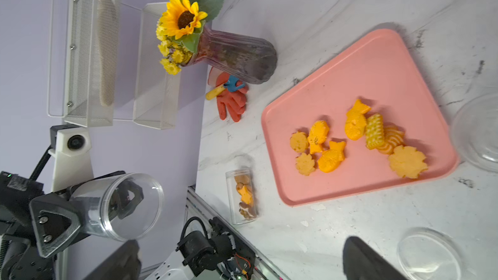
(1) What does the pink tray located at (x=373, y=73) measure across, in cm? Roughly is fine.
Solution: 31 cm
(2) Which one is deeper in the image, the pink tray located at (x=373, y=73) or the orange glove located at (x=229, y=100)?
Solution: the orange glove
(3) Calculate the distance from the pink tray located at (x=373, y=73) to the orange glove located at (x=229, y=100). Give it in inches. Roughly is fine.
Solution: 15 in
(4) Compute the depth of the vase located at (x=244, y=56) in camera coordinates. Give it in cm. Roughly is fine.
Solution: 47 cm
